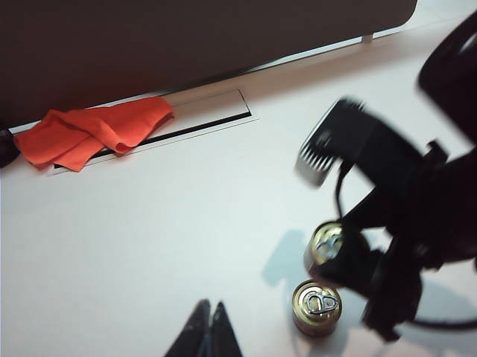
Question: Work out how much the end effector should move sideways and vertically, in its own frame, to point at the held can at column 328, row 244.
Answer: right by 8.1 cm, down by 11.6 cm

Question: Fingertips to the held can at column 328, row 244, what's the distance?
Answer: 22.2 cm

